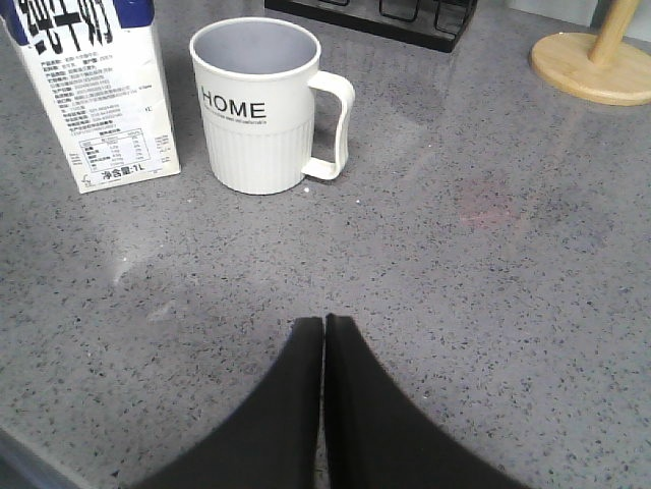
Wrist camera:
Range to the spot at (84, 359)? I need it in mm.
269 mm

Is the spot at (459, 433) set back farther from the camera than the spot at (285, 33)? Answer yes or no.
no

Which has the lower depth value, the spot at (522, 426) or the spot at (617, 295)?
the spot at (522, 426)

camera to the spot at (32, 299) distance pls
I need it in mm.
291 mm

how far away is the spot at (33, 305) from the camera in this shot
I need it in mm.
289 mm

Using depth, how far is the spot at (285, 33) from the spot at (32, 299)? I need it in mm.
237 mm

